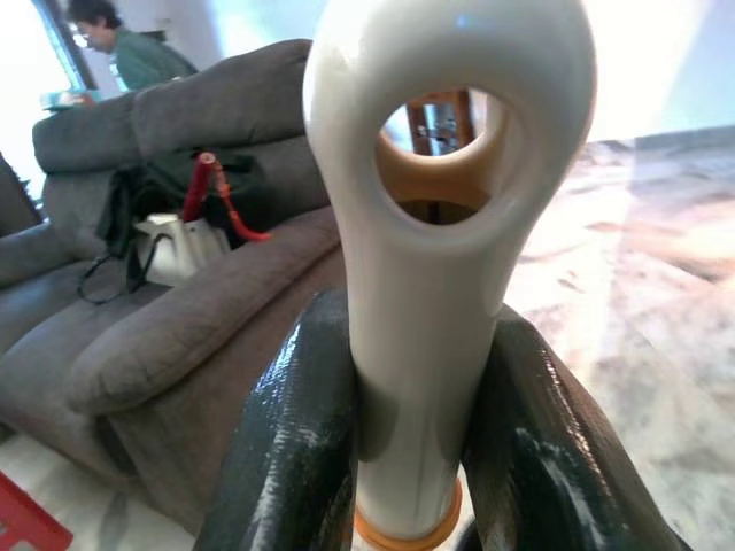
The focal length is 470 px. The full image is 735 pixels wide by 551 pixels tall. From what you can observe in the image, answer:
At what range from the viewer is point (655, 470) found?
0.915m

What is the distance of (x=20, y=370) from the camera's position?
3.423 feet

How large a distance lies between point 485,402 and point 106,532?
1.329 meters

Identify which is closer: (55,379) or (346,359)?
(346,359)

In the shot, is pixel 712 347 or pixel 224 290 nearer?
pixel 224 290

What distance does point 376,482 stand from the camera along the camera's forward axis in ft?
0.278

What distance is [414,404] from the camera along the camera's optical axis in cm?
6.8

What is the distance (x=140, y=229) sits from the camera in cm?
118.5

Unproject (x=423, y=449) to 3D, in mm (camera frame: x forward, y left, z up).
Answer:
(76, -9, -29)

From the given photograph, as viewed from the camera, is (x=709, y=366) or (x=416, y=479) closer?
(x=416, y=479)

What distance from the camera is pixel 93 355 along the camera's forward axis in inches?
32.23

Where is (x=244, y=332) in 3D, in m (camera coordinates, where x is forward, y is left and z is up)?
(0.876, 0.236, -0.110)

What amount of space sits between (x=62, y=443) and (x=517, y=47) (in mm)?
1171

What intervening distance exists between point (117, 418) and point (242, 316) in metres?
0.280

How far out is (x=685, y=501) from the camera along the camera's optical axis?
850mm

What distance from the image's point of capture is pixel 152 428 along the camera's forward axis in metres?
0.813

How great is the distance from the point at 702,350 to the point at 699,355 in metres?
0.022
